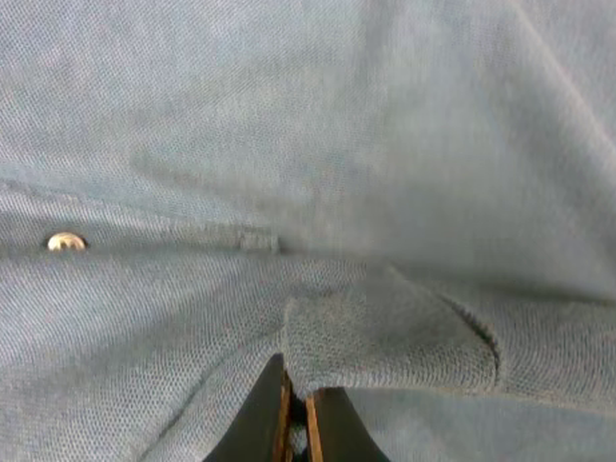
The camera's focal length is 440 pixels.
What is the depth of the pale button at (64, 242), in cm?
14.0
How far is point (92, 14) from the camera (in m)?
0.143
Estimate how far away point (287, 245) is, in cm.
15.4
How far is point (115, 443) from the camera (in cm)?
13.6
